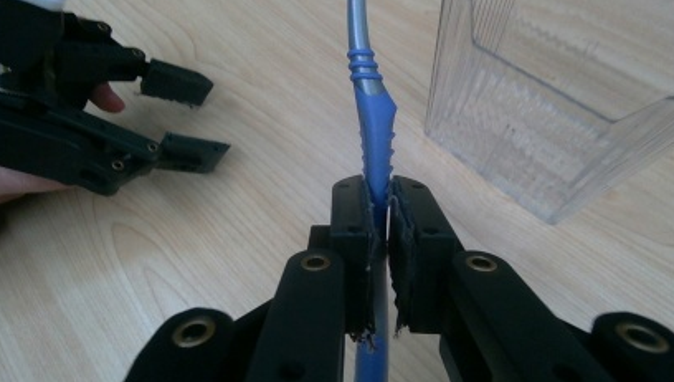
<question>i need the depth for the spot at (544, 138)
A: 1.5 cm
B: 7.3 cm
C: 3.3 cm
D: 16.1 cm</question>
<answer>D</answer>
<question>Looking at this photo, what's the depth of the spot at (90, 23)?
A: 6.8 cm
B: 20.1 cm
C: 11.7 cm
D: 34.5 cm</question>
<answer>B</answer>
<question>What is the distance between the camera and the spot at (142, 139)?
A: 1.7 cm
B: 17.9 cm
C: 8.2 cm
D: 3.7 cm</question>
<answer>B</answer>
